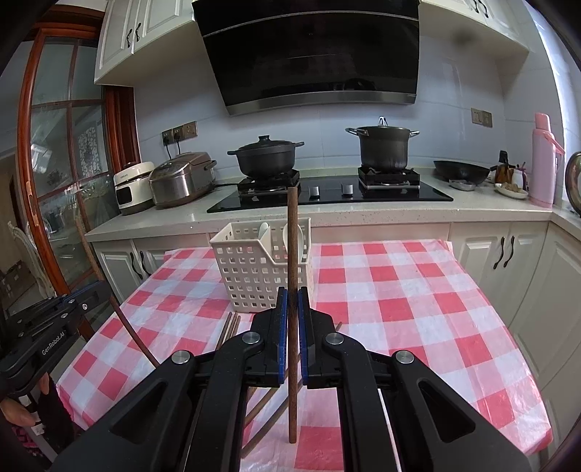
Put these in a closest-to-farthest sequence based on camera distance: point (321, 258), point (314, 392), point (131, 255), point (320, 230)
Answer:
point (314, 392)
point (321, 258)
point (320, 230)
point (131, 255)

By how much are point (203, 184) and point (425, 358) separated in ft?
3.322

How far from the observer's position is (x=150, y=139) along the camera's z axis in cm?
112.1

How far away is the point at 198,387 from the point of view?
2.41 inches

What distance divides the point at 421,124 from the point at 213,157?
3.727 feet

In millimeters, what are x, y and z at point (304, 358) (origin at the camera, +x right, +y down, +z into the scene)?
(5, 43, 74)

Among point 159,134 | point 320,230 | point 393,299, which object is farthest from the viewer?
point 159,134

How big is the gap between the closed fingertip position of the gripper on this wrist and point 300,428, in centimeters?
18.5

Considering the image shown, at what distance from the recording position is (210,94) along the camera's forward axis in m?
0.975

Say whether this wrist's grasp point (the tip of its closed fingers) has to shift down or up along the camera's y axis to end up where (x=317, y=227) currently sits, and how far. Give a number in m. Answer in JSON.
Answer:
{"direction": "up", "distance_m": 0.071}

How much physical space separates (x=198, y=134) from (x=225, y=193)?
44.9cm

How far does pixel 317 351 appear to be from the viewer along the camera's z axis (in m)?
0.076

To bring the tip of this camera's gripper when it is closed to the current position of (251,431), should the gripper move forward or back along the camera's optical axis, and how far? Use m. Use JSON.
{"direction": "forward", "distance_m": 0.055}

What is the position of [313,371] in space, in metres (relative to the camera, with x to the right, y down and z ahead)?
(0.008, 0.045, 0.068)

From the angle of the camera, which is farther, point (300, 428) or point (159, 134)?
point (159, 134)

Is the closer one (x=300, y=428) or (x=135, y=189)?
(x=300, y=428)

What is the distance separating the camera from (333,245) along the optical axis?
0.596 metres

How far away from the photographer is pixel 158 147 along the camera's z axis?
3.740ft

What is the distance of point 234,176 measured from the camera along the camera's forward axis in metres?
1.169

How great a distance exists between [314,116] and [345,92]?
0.210 metres

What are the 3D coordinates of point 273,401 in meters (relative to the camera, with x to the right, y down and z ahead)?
(-0.023, 0.198, 0.223)

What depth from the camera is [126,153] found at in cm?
110.3

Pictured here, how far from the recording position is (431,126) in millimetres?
895

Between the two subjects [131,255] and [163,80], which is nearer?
[131,255]

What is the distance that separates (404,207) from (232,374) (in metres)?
0.588

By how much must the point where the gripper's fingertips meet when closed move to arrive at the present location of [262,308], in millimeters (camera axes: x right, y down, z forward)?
(-52, 81, 243)

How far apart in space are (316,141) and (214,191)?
1.845ft
